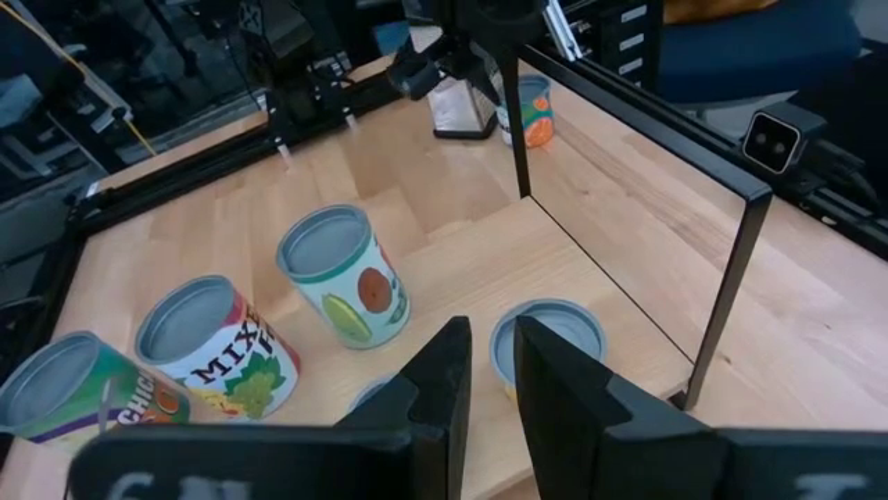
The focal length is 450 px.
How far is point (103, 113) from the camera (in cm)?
215.8
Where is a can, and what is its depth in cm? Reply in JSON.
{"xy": [208, 340], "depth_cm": 25.5}
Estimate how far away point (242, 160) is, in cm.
65.5
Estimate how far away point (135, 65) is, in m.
2.730
